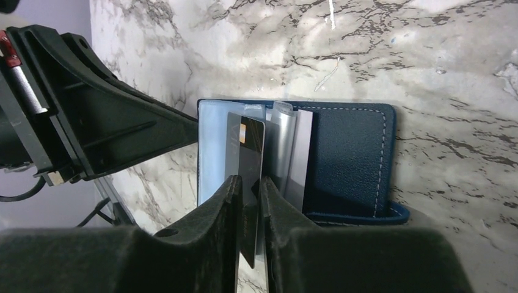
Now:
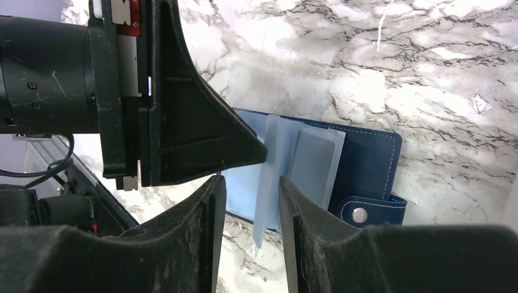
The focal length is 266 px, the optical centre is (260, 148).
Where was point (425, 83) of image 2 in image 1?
[409, 63]
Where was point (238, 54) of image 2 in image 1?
[199, 73]
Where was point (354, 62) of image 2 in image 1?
[308, 54]
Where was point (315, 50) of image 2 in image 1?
[263, 49]
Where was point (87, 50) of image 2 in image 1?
out of view
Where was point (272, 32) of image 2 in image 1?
[222, 39]
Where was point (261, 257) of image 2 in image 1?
out of view
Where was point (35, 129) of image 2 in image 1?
moved
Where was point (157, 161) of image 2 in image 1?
moved
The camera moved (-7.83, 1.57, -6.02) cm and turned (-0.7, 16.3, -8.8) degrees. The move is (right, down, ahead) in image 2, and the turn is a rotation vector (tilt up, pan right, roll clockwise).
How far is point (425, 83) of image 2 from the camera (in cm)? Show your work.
Same point in image 1: (409, 63)
Lens distortion: small
With the camera's turn undone = (409, 63) rotated by (0.7, -16.3, 8.8) degrees = (332, 85)
Parallax in x = 332 - 425 = -93 px
Pixels from centre = 332 - 260 = 72 px
Depth = (focal length · move right - pixels from centre · move ahead) / parallax = (266 · (-7.83) - 72 · (-6.02)) / (-93) = (-2082.78 - (-433.44)) / (-93) = -1649.34 / (-93) = 17.7 cm
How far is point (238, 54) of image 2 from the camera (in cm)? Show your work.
Same point in image 1: (199, 73)
Lens distortion: small
With the camera's turn undone = (199, 73) rotated by (0.7, -16.3, 8.8) degrees = (126, 45)
Parallax in x = 126 - 238 = -112 px
Pixels from centre = 126 - 260 = -134 px
Depth = (focal length · move right - pixels from centre · move ahead) / parallax = (266 · (-7.83) - (-134) · (-6.02)) / (-112) = (-2082.78 - 806.68) / (-112) = -2889.46 / (-112) = 25.8 cm
